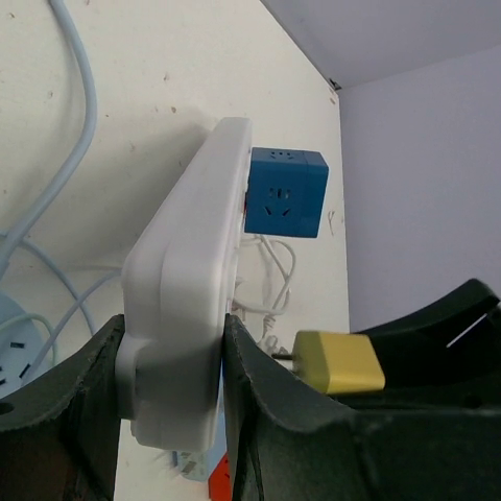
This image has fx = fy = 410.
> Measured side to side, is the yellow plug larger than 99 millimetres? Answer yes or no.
No.
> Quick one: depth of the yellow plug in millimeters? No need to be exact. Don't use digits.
Two hundred thirty-two millimetres.
